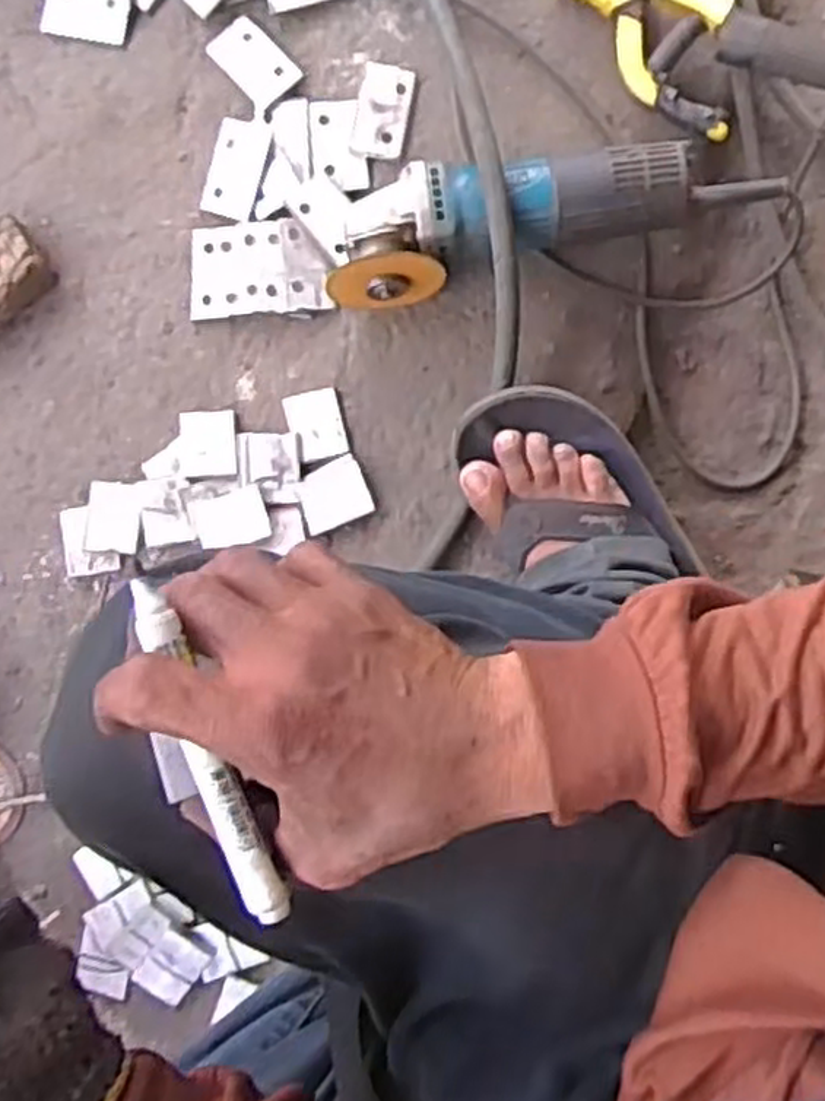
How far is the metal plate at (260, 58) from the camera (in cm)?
76.2
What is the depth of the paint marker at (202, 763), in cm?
34.2
